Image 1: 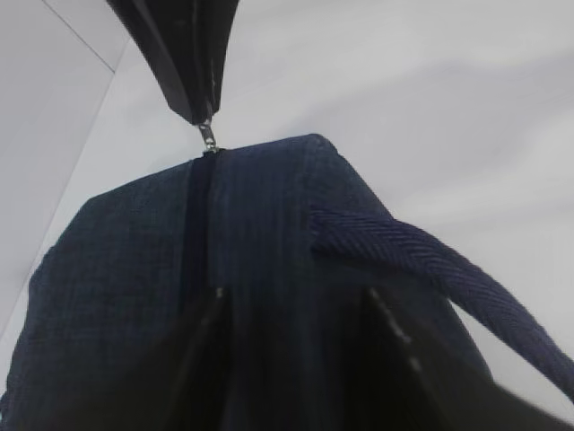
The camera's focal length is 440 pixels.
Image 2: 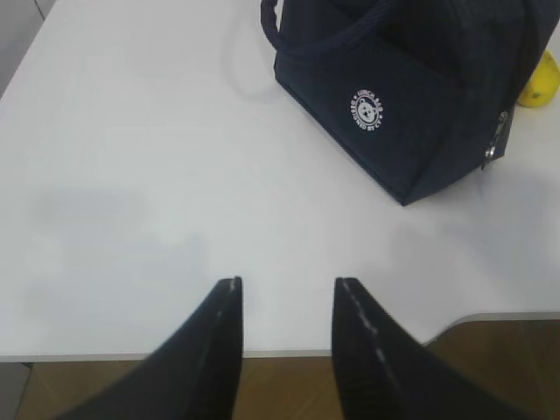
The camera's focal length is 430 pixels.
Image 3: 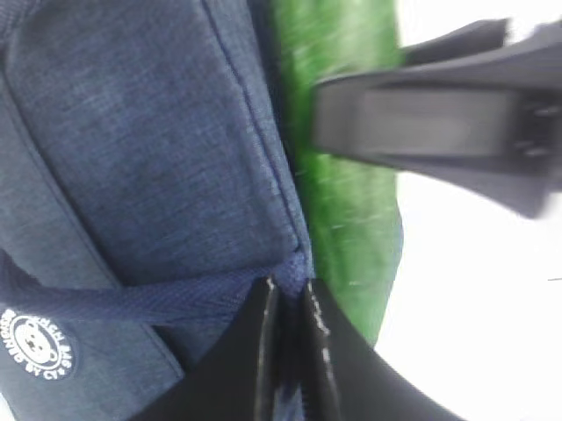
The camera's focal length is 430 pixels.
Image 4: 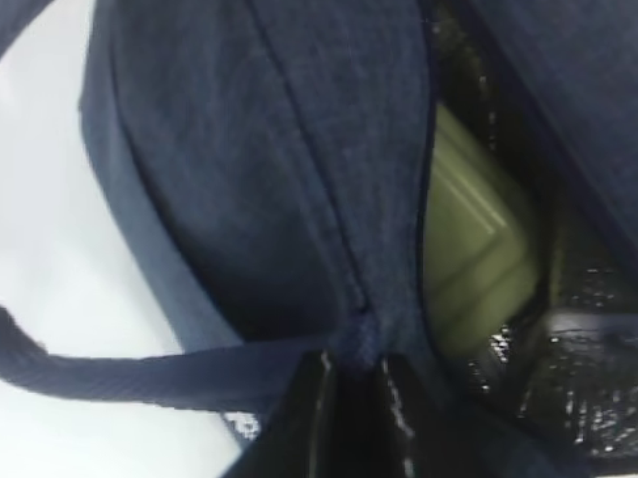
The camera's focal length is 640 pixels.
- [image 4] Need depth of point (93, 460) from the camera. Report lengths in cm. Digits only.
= 24.0
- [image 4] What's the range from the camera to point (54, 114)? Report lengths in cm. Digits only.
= 28.2
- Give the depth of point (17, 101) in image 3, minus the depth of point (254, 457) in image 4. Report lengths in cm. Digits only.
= 4.5
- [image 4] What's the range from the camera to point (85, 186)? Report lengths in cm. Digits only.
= 27.4
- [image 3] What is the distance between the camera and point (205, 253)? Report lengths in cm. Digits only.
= 12.6
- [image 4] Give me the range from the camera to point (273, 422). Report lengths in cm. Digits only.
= 9.2
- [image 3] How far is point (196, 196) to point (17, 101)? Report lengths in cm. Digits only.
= 6.0
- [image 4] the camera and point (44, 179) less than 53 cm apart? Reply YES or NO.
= YES.
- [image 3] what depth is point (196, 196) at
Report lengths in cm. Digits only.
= 12.2
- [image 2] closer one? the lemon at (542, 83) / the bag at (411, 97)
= bag
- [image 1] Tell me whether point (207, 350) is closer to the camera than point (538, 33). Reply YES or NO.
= YES.
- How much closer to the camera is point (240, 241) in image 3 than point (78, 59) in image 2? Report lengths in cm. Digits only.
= 36.7
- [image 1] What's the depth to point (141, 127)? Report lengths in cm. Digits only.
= 56.3
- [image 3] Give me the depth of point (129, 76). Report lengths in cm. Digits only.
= 11.9
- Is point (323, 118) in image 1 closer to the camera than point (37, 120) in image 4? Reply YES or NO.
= NO.
